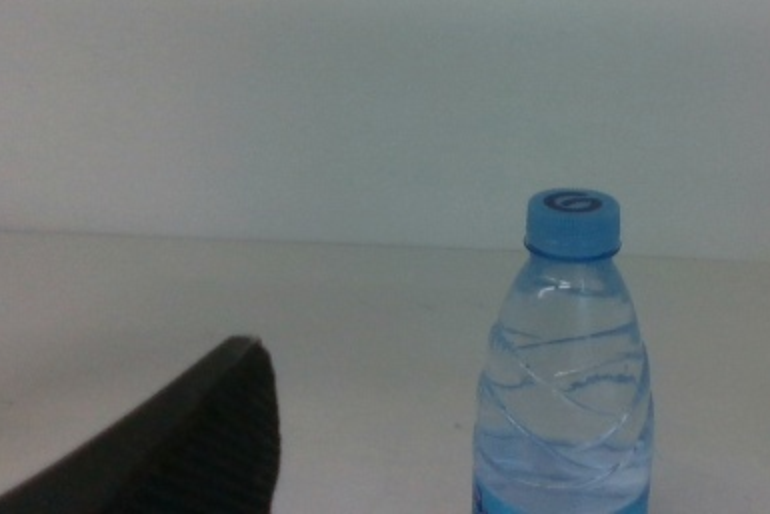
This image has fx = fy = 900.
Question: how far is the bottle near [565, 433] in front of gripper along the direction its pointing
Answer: ~148 millimetres.

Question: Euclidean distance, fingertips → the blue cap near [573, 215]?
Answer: ~181 millimetres.

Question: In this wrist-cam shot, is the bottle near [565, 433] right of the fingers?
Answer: Yep.

